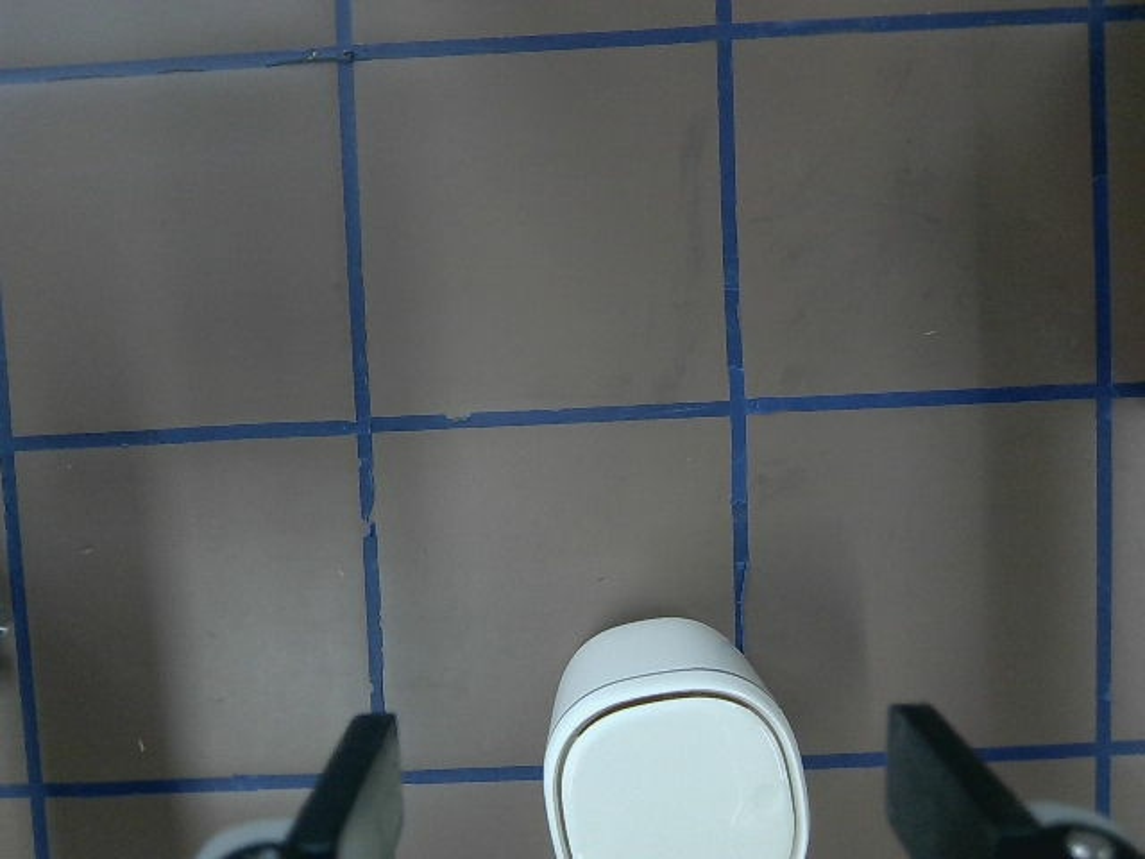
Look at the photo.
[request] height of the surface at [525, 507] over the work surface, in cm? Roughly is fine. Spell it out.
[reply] Zero centimetres.
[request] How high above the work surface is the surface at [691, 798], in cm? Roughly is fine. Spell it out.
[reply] Fourteen centimetres.
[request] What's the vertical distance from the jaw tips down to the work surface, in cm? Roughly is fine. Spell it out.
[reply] Thirty-eight centimetres.
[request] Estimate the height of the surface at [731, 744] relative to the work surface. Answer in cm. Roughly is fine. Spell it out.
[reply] Fourteen centimetres.
